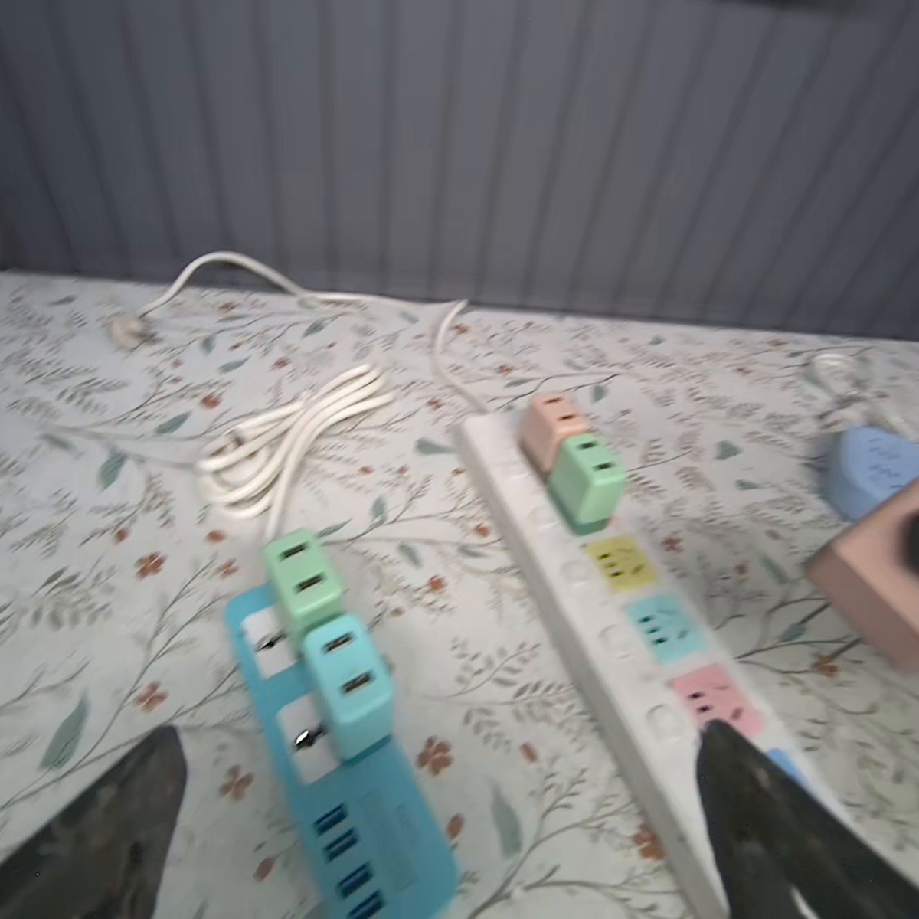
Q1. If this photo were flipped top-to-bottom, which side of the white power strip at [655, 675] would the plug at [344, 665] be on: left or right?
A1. Left

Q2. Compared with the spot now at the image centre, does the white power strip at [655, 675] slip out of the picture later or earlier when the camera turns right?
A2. Later

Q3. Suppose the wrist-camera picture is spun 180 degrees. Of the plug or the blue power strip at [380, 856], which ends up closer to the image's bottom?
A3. The plug

